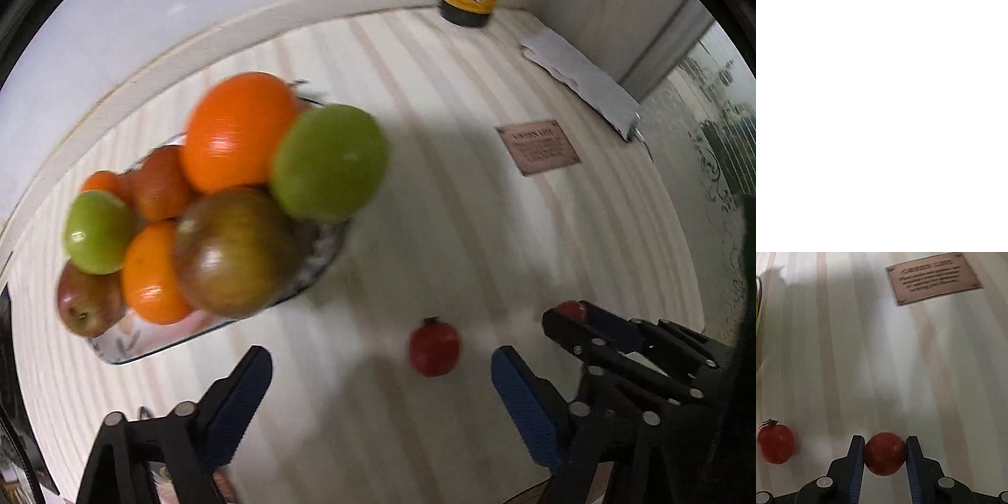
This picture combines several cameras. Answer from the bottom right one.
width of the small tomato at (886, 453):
0.02 metres.
